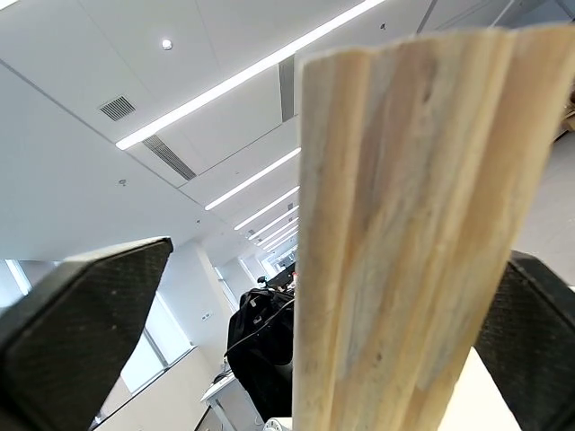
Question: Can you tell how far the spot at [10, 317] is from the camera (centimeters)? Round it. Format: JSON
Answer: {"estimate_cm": 5}

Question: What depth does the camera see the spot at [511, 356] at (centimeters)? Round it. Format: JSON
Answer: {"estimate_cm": 7}

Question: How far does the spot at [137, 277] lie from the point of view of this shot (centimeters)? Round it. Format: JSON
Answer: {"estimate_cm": 8}

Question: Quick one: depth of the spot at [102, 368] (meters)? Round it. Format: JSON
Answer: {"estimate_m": 0.06}

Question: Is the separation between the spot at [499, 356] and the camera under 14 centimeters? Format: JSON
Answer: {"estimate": true}

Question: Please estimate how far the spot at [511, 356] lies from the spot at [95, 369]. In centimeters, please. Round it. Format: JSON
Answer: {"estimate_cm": 10}

